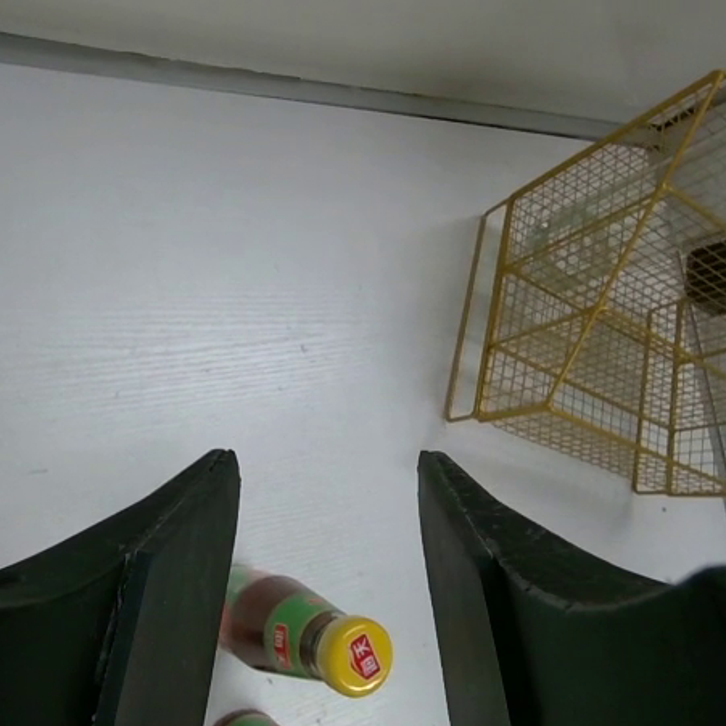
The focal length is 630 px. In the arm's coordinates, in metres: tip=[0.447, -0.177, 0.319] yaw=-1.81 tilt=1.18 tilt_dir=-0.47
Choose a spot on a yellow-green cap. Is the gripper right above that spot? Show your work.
Yellow-green cap: pixel (356, 652)
Where the gripper would land: (119, 514)
Error right in the image ≈ 0.072 m
Error up in the image ≈ -0.065 m
Image right, in the arm's axes = (cos(yaw), sin(yaw)) = (cos(-1.81), sin(-1.81)) = (-0.237, -0.972)
Image up, in the arm's axes = (-sin(yaw), cos(yaw)) = (0.972, -0.237)
Move = error right × image right + error up × image up = 0.072 × (-0.237, -0.972) + (-0.065) × (0.972, -0.237) = (-0.080, -0.055) m
Goal = tip + move = (0.447, -0.177) + (-0.080, -0.055) = (0.367, -0.232) m
Distance to move = √((-0.080)² + (-0.055)²) = 0.097 m
Lined up (within 0.02 m)? 0.097 ≥ 0.02, so no
